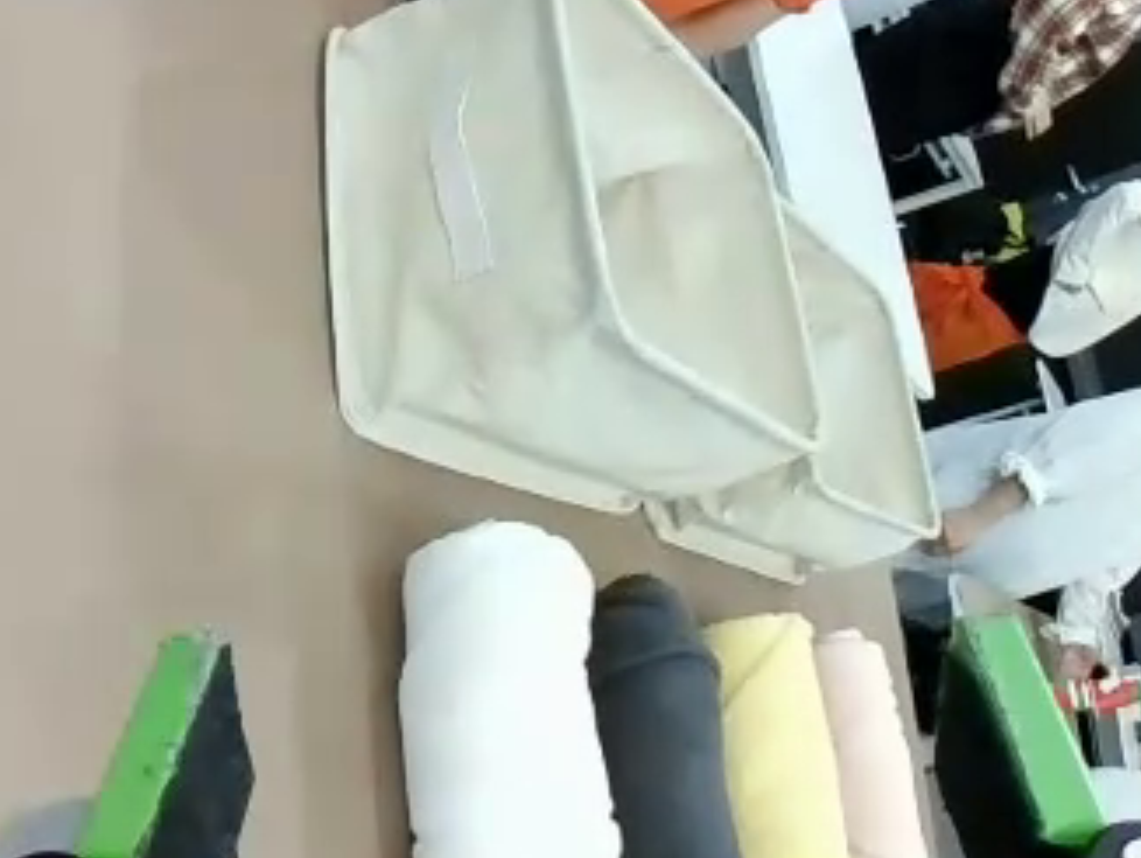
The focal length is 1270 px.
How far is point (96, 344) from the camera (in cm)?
43.6
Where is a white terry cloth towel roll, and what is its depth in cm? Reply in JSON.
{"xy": [519, 849], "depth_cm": 46.7}
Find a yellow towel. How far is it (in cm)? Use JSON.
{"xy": [782, 779], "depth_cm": 73.2}
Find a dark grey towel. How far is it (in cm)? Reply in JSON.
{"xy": [652, 670], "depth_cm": 61.8}
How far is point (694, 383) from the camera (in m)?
0.565
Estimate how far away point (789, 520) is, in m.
0.814
